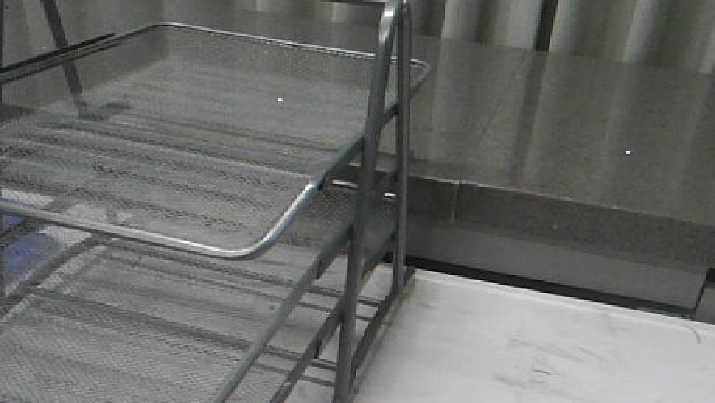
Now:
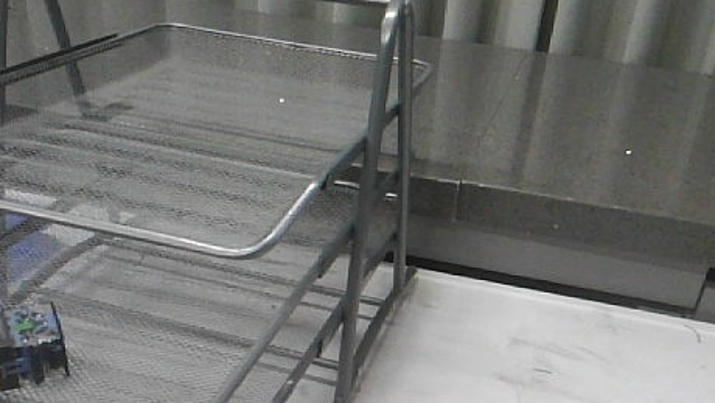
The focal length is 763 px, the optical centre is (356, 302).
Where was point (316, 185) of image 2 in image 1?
[314, 185]
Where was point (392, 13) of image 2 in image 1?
[390, 12]
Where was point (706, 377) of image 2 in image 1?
[706, 378]
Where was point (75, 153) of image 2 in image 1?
[71, 153]
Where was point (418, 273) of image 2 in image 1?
[417, 273]
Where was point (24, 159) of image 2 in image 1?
[20, 159]
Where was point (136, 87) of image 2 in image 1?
[133, 87]
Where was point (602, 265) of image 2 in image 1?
[601, 265]
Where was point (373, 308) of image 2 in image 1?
[372, 309]
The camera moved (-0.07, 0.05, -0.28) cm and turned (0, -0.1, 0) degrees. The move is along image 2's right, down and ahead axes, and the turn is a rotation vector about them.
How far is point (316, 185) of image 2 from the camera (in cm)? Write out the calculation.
Match in image 1: (314, 185)
Lens distortion: small
With the camera's turn undone = (314, 185) rotated by (0, 0.1, 0) degrees = (315, 185)
Disparity in x = 315 - 316 = -1 px, too small to triangulate
Depth by eye: about 41.1 cm
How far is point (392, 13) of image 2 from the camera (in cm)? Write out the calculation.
Match in image 1: (390, 12)
Lens distortion: small
With the camera's turn undone = (390, 12) rotated by (0, 0.1, 0) degrees = (391, 12)
Disparity in x = 391 - 392 = -1 px, too small to triangulate
Depth by eye: about 46.2 cm
